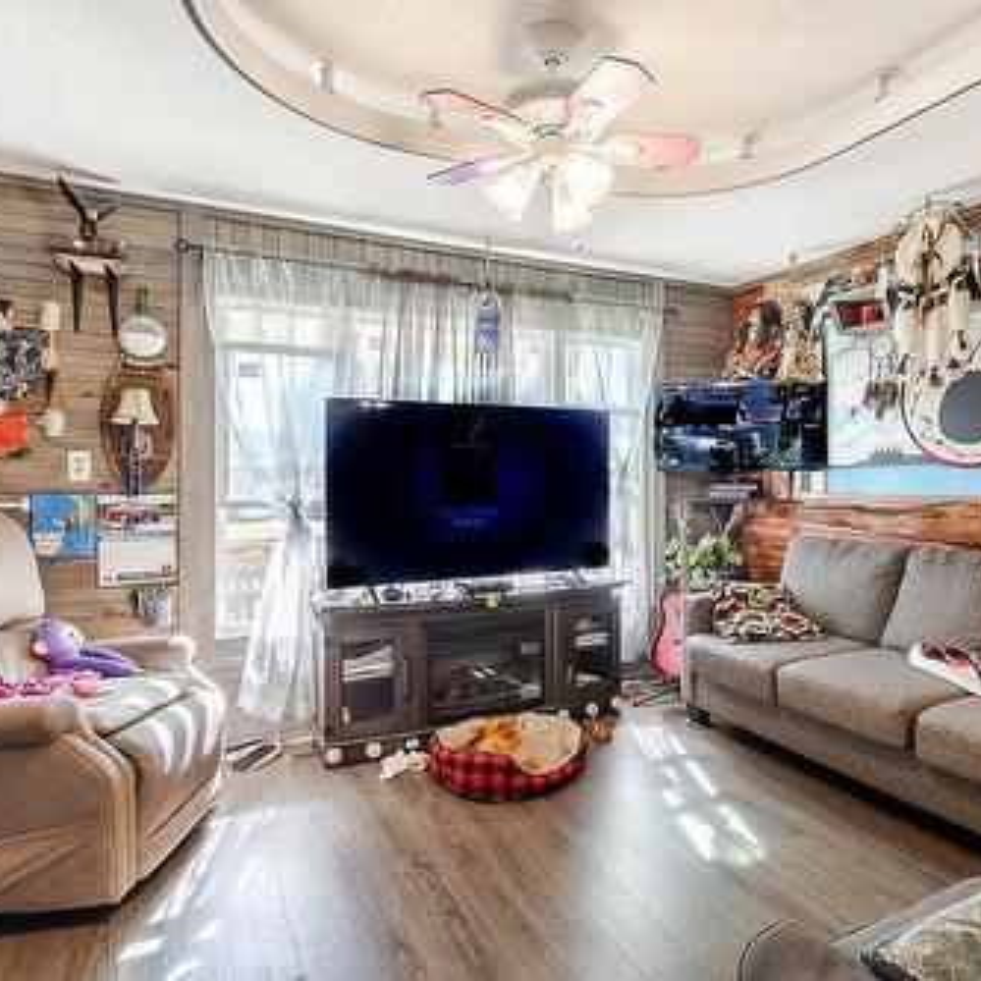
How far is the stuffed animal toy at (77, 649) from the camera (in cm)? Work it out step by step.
Edges: (43, 620), (136, 675)
Real size: about 40.3 cm
Apparent size = sqrt((136 - 43)^2 + (675 - 620)^2) = 108 px
Focal length: about 710 px
Depth = focal length * real size / apparent size = 710 * 40.3 / 108 = 264.9 cm
